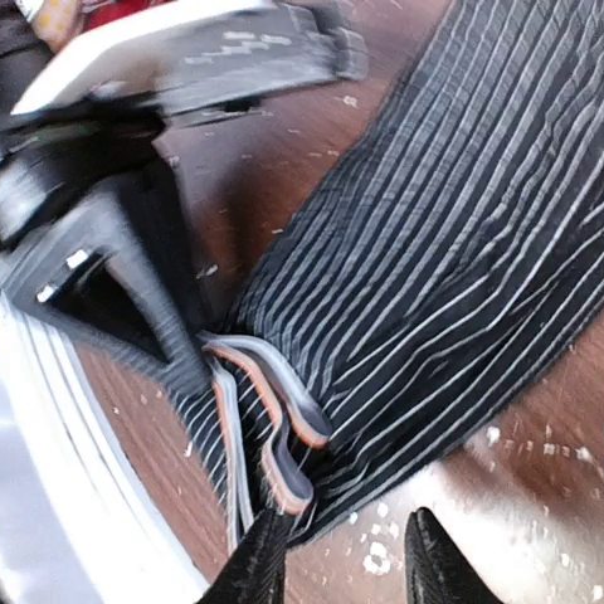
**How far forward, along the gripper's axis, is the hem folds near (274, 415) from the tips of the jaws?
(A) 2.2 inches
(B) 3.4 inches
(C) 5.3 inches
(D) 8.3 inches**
(A)

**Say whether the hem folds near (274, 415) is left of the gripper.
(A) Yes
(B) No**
(A)

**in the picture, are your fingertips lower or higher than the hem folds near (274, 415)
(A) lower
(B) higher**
(A)

